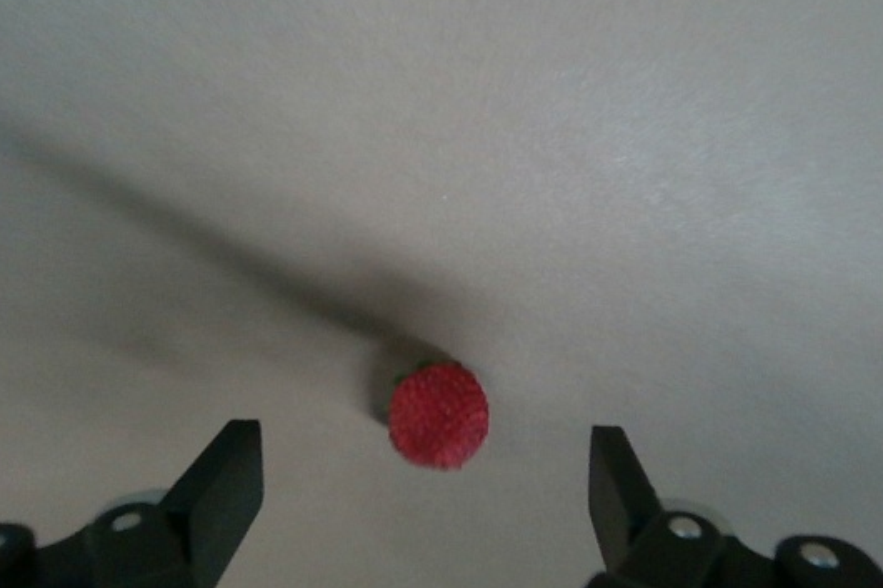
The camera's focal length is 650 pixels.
fingertips to the red strawberry at x=439, y=413: Right by 0.2 cm / up by 0.6 cm / forward by 2.1 cm
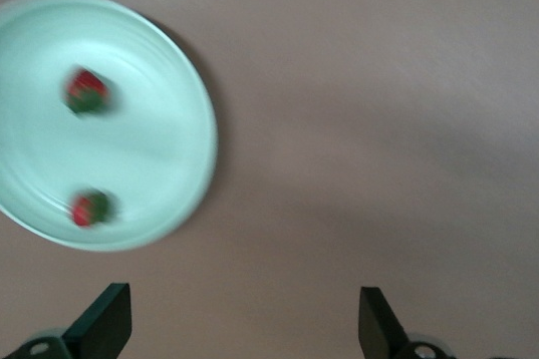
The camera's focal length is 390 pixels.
fingertips to the plate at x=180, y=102: Left by 6.1 cm / up by 9.6 cm / forward by 15.1 cm
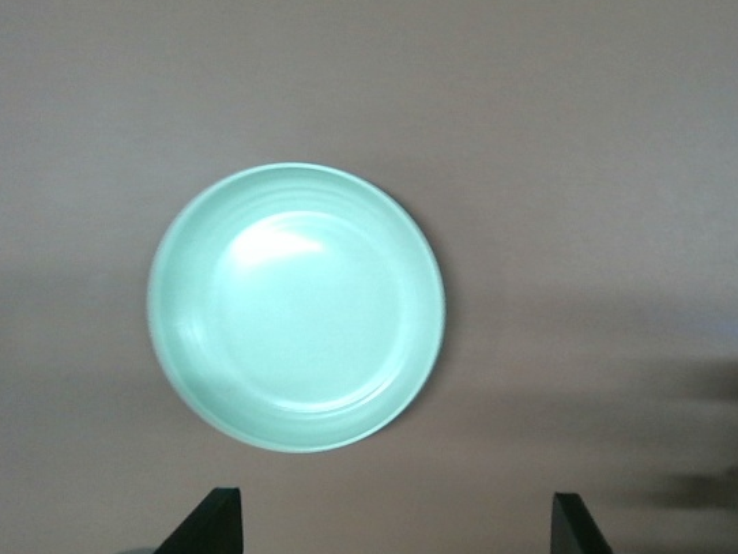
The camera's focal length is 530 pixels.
fingertips to the plate at x=294, y=305: Left by 8.7 cm / up by 5.6 cm / forward by 21.8 cm
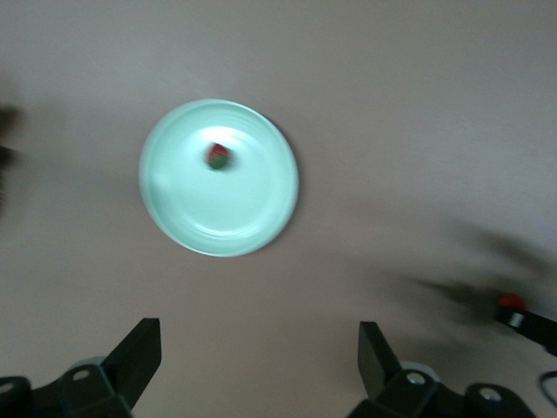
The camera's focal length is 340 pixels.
fingertips to the strawberry at x=218, y=157: Left by 6.8 cm / up by 10.8 cm / forward by 26.6 cm
